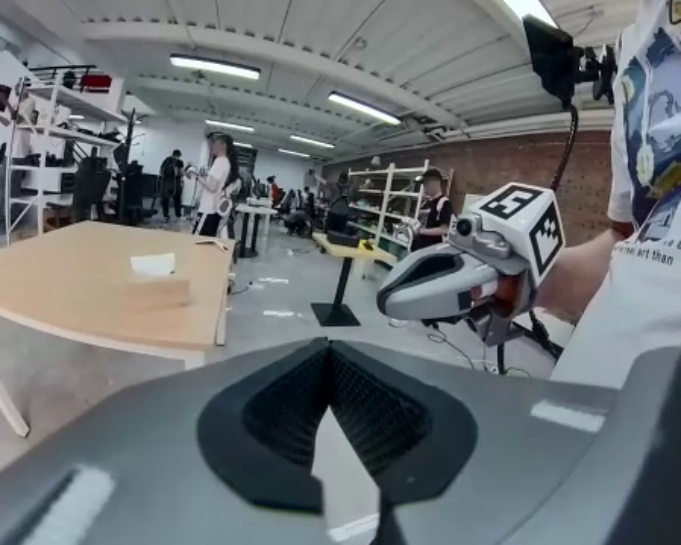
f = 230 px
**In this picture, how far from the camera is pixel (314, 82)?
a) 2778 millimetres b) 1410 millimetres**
a

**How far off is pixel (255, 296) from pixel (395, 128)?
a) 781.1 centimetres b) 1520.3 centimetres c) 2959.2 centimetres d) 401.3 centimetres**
d

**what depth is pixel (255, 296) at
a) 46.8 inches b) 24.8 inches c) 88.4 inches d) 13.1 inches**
c

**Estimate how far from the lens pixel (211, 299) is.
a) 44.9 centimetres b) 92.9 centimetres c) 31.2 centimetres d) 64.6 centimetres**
d

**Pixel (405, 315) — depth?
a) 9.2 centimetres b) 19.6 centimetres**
b

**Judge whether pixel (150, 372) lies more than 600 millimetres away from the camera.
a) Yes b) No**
a

